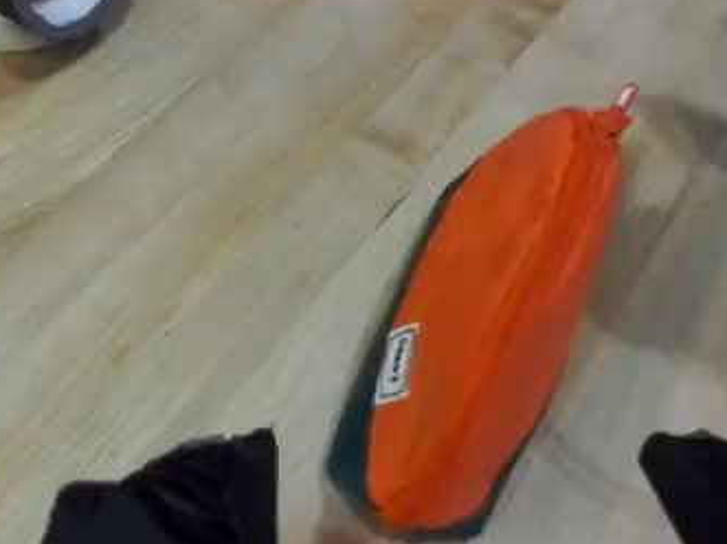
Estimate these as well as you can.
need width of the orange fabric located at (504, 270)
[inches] It measures about 3 inches.
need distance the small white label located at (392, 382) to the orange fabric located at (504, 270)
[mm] It comes to 68 millimeters.
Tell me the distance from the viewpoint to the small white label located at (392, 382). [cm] 36 centimeters, roughly.
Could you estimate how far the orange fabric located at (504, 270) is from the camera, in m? Looks like 0.34 meters.
